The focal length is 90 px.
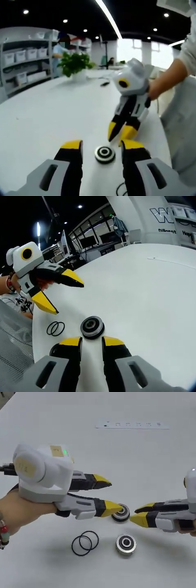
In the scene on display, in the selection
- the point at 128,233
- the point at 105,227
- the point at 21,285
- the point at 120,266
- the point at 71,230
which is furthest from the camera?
the point at 71,230

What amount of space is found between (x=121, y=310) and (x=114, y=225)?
2.483 m

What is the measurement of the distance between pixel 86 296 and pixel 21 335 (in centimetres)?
25.2

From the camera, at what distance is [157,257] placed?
33.7 cm

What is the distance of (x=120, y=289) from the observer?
0.232 m

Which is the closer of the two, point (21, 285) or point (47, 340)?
point (21, 285)

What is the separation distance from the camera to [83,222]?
335.5 cm

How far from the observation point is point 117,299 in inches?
8.03

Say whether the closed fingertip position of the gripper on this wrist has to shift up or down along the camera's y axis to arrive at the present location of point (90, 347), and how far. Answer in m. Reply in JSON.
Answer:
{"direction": "down", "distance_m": 0.024}

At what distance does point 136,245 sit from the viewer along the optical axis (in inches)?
30.22

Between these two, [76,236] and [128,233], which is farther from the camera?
[76,236]

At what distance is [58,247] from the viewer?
4.453 metres

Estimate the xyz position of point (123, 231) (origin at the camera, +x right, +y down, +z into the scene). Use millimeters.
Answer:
(731, -1661, 1806)

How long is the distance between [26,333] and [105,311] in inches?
10.38

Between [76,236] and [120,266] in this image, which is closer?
[120,266]

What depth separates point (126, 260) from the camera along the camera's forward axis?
415mm

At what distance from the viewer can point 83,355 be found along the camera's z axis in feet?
0.375

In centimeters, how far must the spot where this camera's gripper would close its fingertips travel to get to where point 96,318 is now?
3.4

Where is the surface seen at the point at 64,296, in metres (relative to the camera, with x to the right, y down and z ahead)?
(-0.127, 0.008, 0.315)

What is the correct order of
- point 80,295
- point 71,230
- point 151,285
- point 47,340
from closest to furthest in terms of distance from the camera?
point 47,340 → point 151,285 → point 80,295 → point 71,230

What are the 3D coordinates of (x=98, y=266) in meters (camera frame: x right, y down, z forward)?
(0.006, -0.162, 0.484)

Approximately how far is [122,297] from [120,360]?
6.38 inches

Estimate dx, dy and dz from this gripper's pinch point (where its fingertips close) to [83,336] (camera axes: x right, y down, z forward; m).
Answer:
(-0.016, 0.016, 0.022)

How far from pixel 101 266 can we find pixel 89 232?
14.727 feet

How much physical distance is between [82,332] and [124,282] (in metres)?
0.186

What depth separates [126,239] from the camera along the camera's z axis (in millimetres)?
2038

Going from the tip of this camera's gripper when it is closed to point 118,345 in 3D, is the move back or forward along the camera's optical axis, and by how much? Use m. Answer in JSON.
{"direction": "back", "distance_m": 0.047}
